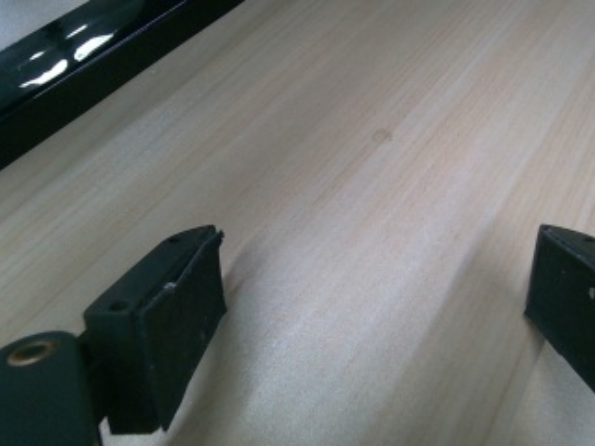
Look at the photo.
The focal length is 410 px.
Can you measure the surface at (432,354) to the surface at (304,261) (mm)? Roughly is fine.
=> Looks like 40 mm.
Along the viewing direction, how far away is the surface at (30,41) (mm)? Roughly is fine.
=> Somewhere near 138 mm.
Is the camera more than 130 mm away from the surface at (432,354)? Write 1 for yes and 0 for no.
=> 0
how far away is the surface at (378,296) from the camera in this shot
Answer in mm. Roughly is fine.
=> Its depth is about 103 mm.
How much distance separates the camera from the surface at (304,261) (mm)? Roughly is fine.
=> Somewhere near 110 mm.
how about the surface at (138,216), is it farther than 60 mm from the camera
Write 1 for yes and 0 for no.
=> 1
